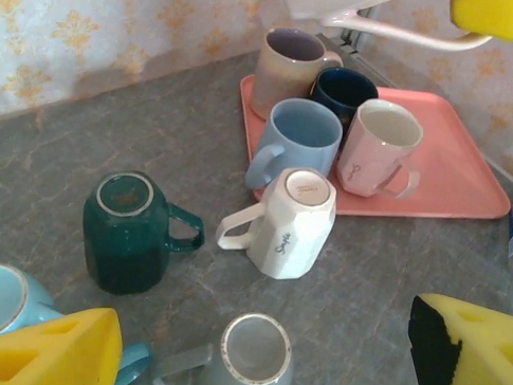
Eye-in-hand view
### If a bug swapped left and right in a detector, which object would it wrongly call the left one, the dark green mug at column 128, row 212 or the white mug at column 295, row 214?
the white mug

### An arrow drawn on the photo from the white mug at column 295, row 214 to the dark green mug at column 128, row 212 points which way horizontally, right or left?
left

